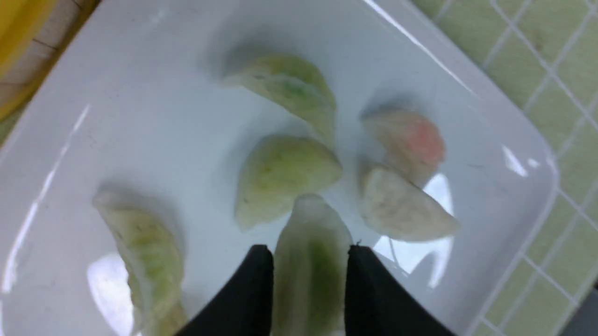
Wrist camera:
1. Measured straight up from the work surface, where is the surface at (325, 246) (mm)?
106mm
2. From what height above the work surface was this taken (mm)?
207mm
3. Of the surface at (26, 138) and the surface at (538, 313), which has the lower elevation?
the surface at (538, 313)
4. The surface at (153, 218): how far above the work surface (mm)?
17mm
